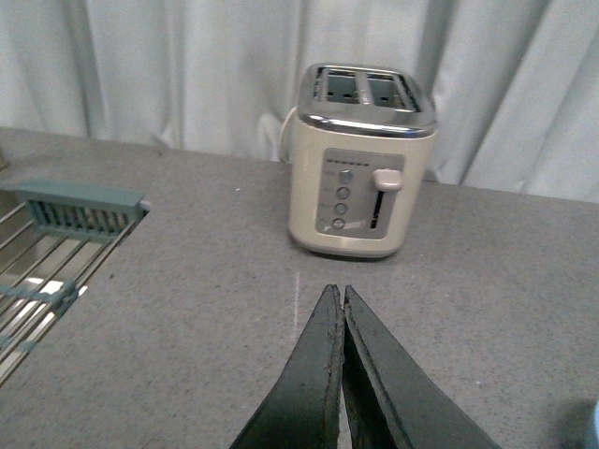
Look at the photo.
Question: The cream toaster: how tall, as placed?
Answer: 7.3 in

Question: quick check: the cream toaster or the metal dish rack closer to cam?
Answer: the cream toaster

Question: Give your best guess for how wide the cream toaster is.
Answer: 5.8 in

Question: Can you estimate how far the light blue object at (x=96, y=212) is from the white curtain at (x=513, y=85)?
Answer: 25.3 in

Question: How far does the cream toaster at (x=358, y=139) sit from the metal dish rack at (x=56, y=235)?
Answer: 19.6 in

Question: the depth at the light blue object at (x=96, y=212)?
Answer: 22.3 in

